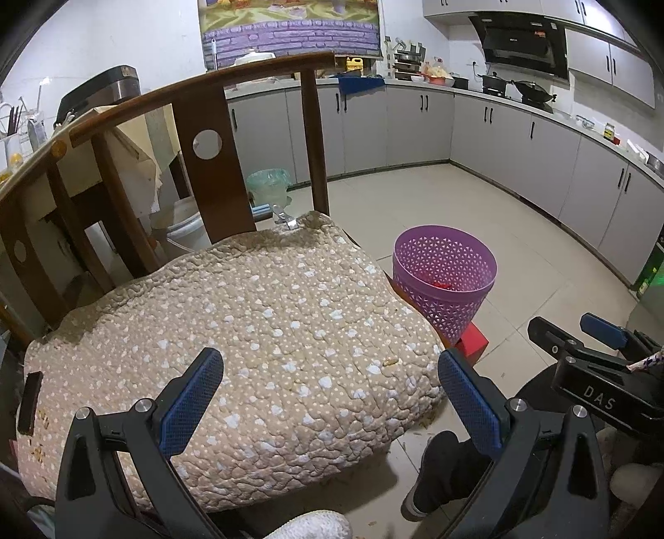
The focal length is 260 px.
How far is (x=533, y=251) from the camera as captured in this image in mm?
1067

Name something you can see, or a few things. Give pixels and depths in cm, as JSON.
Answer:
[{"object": "basket", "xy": [444, 278], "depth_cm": 56.3}, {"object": "small yellowish crumb", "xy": [389, 362], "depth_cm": 27.0}]

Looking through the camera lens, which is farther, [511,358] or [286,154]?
[286,154]

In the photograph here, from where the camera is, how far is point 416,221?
1297mm

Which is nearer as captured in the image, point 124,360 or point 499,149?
point 124,360

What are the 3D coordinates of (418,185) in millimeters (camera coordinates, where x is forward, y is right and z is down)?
(1666, 625, -644)

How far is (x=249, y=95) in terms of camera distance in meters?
1.154

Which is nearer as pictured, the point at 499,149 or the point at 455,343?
the point at 455,343

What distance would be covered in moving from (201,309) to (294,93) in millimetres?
1463

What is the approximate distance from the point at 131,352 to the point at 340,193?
4.927 ft

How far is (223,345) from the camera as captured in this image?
1.003 feet

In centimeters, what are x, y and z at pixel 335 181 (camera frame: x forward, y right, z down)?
(174.3, 2.8, -67.3)

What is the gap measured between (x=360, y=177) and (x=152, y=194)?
1.639 meters

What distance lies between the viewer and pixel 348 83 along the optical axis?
1303 mm

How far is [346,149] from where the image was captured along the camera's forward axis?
1640 millimetres

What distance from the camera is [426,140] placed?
1.840 meters

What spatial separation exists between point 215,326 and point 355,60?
2340 mm

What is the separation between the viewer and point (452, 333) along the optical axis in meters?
0.448
